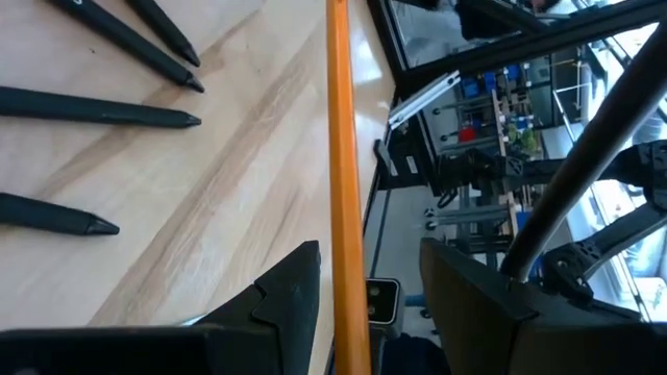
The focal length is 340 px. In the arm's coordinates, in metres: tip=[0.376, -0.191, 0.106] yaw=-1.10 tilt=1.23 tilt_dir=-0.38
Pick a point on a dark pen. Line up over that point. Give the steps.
Dark pen: at (26, 213)
Where the gripper would land: (147, 264)
Offset right in the picture ≈ -0.049 m
Offset up in the picture ≈ 0.012 m
Picture right, in the arm's axes = (cos(yaw), sin(yaw)) = (cos(-1.10), sin(-1.10)) = (0.454, -0.891)
Picture up, in the arm's axes = (-sin(yaw), cos(yaw)) = (0.891, 0.454)
Move = offset right × picture right + offset up × picture up = -0.049 × (0.454, -0.891) + 0.012 × (0.891, 0.454) = (-0.012, 0.049) m
New position = tip + move = (0.376, -0.191) + (-0.012, 0.049) = (0.364, -0.142) m
Length of the move = √((-0.012)² + 0.049²) = 0.050 m
Lined up before moving (within 0.02 m)? 0.050 ≥ 0.02, so no
